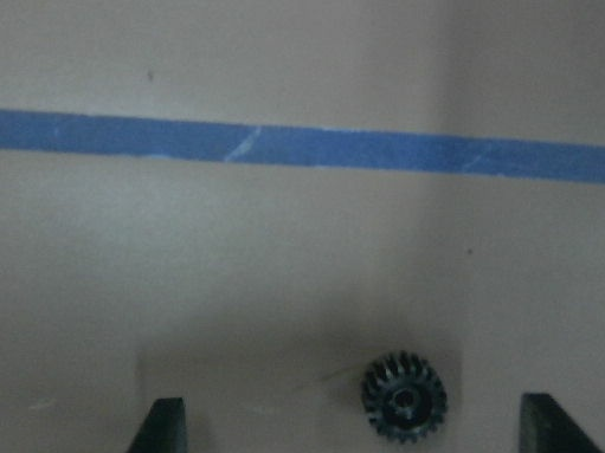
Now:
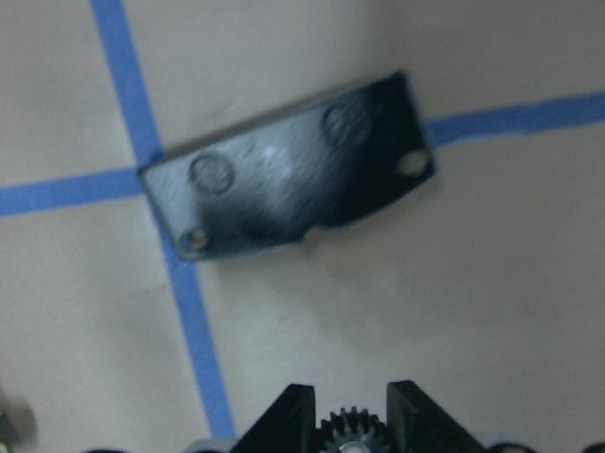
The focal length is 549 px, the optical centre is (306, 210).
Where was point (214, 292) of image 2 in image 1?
out of view
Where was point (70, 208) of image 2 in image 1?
out of view
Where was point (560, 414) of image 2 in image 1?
out of view
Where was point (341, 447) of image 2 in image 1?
moved
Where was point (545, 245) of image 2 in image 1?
out of view
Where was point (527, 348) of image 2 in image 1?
out of view
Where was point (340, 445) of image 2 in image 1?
moved
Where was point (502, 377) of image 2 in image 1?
out of view
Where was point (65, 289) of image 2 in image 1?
out of view
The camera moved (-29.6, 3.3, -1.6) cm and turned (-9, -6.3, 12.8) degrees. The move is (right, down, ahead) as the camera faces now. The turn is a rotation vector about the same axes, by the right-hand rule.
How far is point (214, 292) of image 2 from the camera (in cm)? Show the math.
Match in image 1: out of view, so can't triangulate
Depth ≈ 19.1 cm
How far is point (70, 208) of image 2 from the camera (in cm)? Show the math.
Match in image 1: out of view, so can't triangulate
Depth ≈ 18.3 cm
